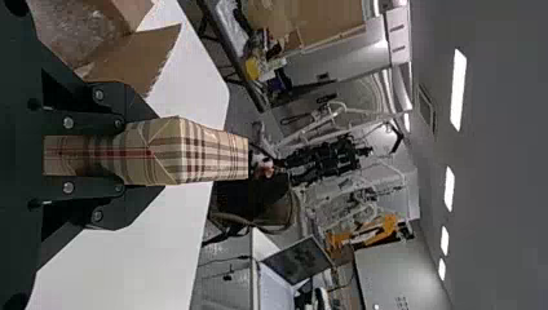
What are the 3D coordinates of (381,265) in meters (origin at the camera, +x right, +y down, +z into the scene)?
(3.423, 3.703, 9.241)

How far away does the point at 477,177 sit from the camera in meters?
4.005

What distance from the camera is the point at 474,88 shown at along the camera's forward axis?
132.22 inches

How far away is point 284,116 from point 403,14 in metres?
2.400

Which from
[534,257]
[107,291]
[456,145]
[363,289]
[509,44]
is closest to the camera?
[107,291]

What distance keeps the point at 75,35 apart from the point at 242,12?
150.8 centimetres

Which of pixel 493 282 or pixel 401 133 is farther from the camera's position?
pixel 493 282

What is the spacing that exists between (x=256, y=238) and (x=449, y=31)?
12.581 feet

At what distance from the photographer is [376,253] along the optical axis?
946.5 centimetres

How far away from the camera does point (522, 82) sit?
250.8 cm

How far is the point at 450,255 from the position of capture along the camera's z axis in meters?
6.738

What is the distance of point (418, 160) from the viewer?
276.42 inches

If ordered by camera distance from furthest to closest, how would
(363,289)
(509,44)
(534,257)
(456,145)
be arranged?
(363,289), (456,145), (534,257), (509,44)

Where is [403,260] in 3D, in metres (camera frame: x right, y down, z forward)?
(4.086, 3.476, 9.088)

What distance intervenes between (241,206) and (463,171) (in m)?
4.366

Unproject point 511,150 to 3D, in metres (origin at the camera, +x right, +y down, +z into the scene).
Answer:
(2.503, -0.035, 2.992)

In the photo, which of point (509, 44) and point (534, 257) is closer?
point (509, 44)

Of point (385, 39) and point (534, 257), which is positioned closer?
point (534, 257)

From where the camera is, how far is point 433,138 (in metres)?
5.381

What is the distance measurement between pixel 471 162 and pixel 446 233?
3.226 metres

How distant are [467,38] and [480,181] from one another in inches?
79.05

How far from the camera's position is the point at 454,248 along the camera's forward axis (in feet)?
20.550

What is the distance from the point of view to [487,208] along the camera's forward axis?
3.984m
